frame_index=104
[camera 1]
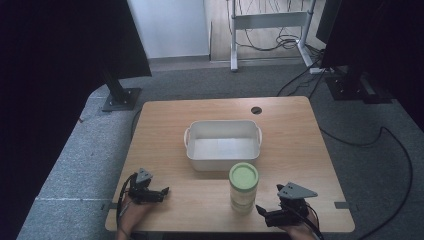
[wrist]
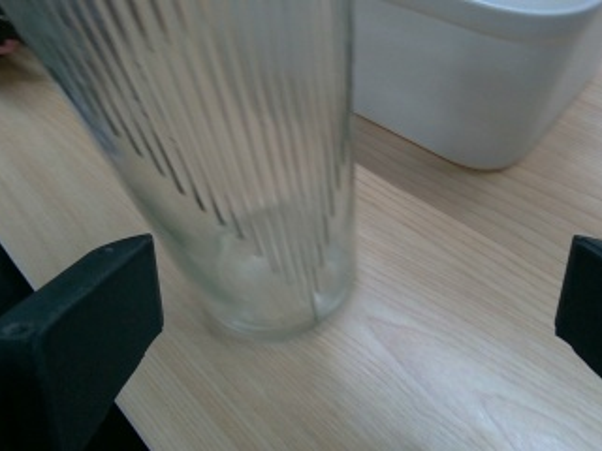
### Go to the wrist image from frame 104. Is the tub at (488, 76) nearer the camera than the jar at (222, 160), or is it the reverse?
The jar is closer to the camera.

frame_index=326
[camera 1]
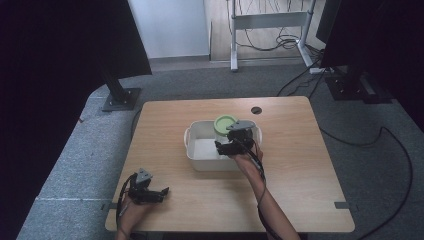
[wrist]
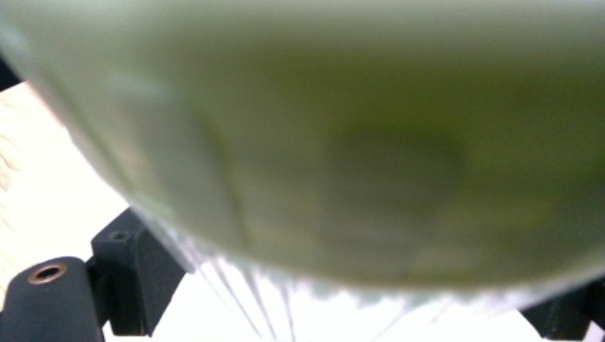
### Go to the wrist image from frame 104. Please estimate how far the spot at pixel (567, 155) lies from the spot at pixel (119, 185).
272mm

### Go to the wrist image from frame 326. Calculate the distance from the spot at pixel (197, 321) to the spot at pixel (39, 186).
That's roughly 187mm.

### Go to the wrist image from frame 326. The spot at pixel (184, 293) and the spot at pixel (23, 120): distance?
Around 265mm.

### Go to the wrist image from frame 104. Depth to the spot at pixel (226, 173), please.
The spot at pixel (226, 173) sits about 115mm away.

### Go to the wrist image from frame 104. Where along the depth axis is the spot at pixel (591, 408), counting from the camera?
155mm or so.

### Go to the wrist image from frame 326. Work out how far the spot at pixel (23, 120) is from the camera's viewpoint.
Close to 309mm.

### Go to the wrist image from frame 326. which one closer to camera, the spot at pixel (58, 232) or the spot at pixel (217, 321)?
The spot at pixel (217, 321) is in front.

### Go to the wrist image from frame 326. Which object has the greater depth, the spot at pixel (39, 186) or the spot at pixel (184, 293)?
The spot at pixel (39, 186), by depth.

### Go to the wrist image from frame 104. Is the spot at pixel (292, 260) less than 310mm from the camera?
Yep

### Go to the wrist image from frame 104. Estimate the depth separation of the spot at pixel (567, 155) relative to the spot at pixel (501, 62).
The spot at pixel (567, 155) is farther by 58mm.

